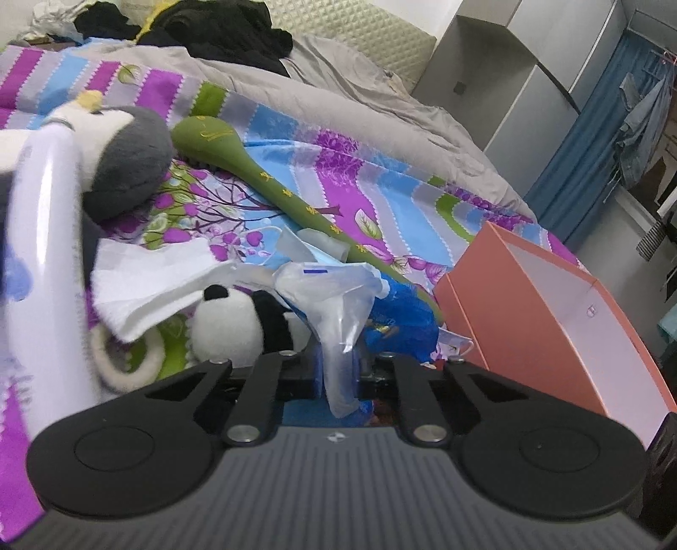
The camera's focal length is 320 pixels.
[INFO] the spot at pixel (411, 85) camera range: 175 cm.
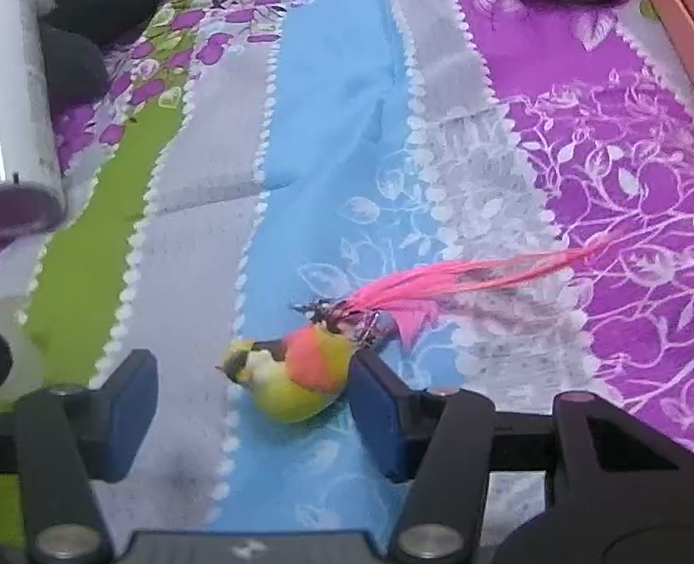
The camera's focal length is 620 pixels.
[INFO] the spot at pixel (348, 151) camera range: 26 cm.
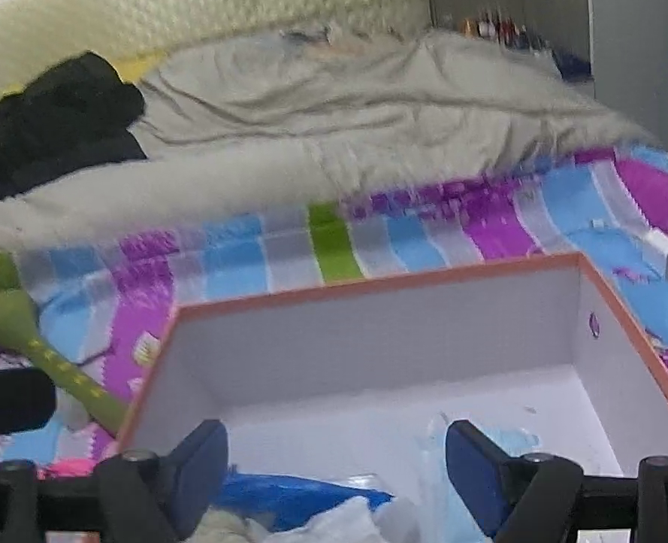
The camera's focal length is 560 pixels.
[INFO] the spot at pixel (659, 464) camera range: 9 cm.
